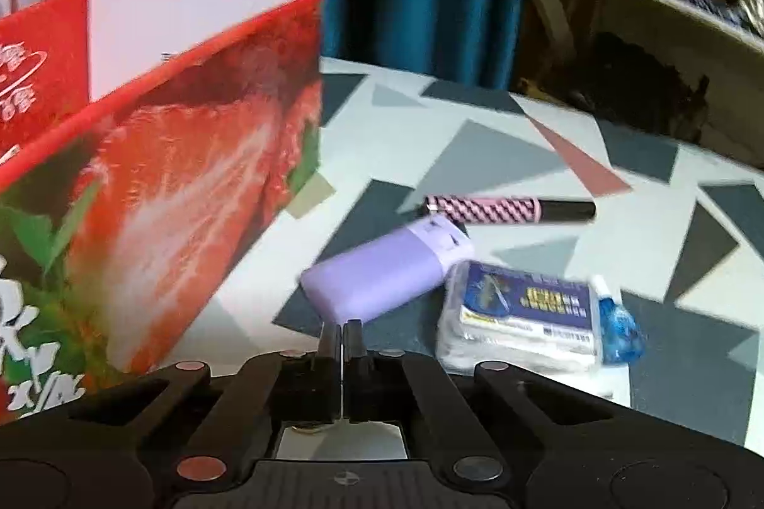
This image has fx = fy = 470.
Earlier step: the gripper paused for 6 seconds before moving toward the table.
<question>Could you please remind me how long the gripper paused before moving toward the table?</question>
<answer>6 seconds.</answer>
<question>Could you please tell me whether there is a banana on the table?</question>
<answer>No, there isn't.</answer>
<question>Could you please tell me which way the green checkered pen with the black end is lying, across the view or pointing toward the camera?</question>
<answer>It's pink checkered, and lies across the view.</answer>
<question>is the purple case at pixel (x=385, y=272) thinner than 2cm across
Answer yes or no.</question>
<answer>No</answer>
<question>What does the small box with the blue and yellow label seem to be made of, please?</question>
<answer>It seems to be made of clear plastic.</answer>
